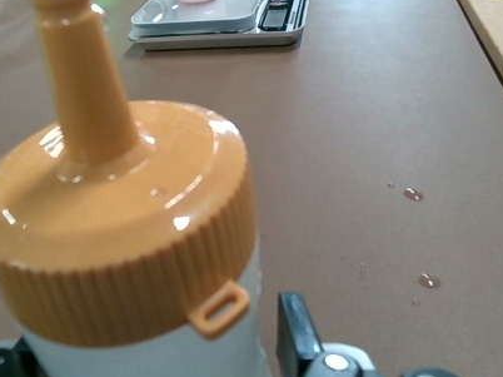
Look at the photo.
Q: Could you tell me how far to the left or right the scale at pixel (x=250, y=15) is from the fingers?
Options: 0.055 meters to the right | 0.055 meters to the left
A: 0.055 meters to the right
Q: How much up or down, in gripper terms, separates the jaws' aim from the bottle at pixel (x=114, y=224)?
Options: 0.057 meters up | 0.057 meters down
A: 0.057 meters up
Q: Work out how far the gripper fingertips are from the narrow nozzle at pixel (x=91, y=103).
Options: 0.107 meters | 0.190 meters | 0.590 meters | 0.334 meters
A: 0.107 meters
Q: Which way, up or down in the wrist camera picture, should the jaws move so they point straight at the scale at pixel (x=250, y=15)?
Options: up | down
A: up
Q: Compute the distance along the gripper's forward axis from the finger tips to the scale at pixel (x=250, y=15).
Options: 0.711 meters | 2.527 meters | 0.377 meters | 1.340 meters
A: 0.377 meters
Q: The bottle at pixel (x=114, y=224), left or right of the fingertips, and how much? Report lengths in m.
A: 0.005 meters to the left.
